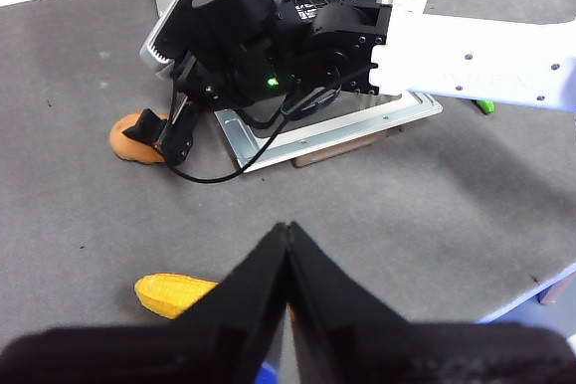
To line the gripper up with the yellow corn cob at pixel (174,295), it needs to move 10.6 centimetres left.
Along the gripper's pointing direction, the yellow corn cob at pixel (174,295) lies ahead of the fingertips by 24.6 centimetres.
